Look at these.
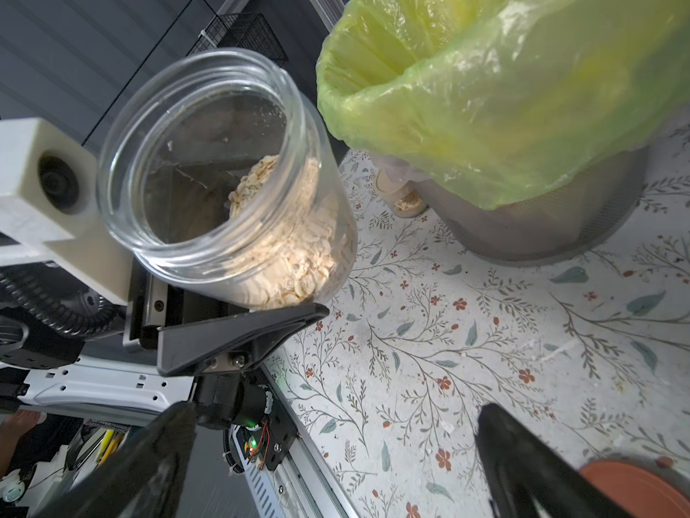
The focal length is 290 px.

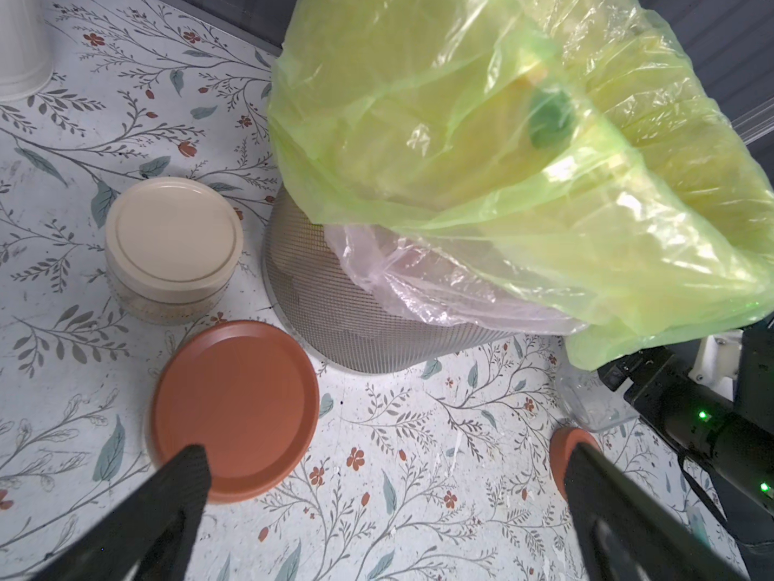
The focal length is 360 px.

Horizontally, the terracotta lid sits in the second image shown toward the left.
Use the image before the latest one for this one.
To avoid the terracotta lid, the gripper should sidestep left.
